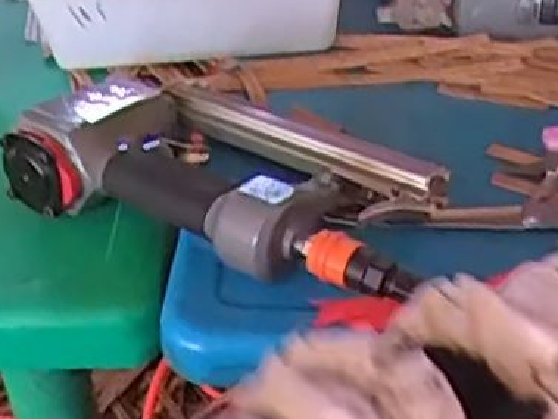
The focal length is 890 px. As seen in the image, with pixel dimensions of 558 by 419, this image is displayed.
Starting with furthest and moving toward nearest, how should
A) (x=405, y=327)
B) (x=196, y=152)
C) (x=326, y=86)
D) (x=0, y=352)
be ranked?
(x=326, y=86) > (x=196, y=152) > (x=0, y=352) > (x=405, y=327)

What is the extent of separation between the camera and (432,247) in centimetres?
51.1

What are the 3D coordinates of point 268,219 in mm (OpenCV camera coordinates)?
(-5, 5, 469)

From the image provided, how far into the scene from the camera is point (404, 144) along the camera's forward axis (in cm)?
60.8

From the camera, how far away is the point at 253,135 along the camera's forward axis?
1.895 feet

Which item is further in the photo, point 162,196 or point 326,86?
point 326,86

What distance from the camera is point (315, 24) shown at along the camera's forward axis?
685mm

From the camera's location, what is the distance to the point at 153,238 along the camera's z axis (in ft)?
1.725

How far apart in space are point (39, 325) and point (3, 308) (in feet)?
0.100

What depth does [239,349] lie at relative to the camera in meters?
0.462

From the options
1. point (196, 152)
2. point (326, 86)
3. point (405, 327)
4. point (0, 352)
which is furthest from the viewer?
point (326, 86)

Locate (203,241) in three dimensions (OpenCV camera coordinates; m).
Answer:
(-0.042, 0.018, 0.502)

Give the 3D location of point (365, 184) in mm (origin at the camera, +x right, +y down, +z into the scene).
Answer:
(51, -15, 528)

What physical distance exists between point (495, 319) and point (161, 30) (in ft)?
1.700

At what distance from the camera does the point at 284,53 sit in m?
0.700

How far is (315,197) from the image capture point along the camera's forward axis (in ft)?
1.720

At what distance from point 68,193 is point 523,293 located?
33.2 cm

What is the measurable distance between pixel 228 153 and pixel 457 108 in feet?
0.526

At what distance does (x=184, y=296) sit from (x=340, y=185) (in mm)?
114

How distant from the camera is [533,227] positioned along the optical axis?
1.720 ft

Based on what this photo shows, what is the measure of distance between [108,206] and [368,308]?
181 mm

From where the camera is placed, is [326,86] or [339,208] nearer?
[339,208]

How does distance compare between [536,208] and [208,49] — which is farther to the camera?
[208,49]
